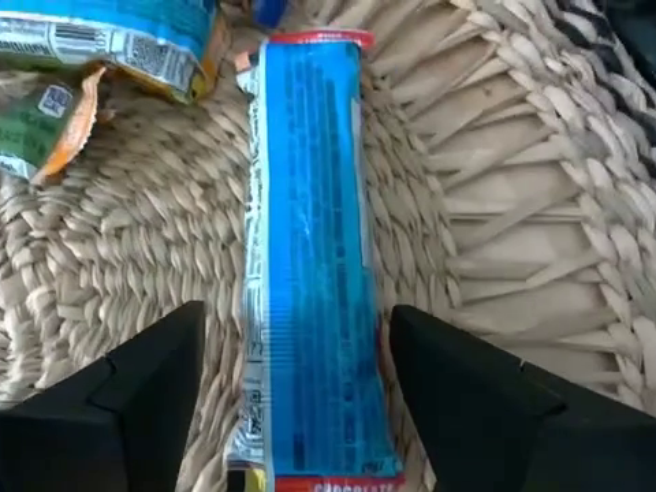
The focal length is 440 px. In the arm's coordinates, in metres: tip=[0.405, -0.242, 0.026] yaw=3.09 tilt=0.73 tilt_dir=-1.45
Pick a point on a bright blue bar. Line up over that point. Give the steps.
Bright blue bar: at (305, 246)
Where the gripper would land: (307, 326)
Offset right in the image: about 0.001 m
Offset up in the image: about 0.017 m
Image right, in the arm's axes = (cos(yaw), sin(yaw)) = (cos(3.09), sin(3.09)) = (-0.999, 0.052)
Image up, in the arm's axes = (-sin(yaw), cos(yaw)) = (-0.052, -0.999)
Move = offset right * image right + offset up * image up = 0.001 * (-0.999, 0.052) + 0.017 * (-0.052, -0.999) = (-0.002, -0.017) m
New position = tip + move = (0.405, -0.242) + (-0.002, -0.017) = (0.403, -0.259) m
Distance to move = sqrt((-0.002)^2 + (-0.017)^2) = 0.017 m
Lined up before moving (within 0.02 m)? 0.017 < 0.02, so yes
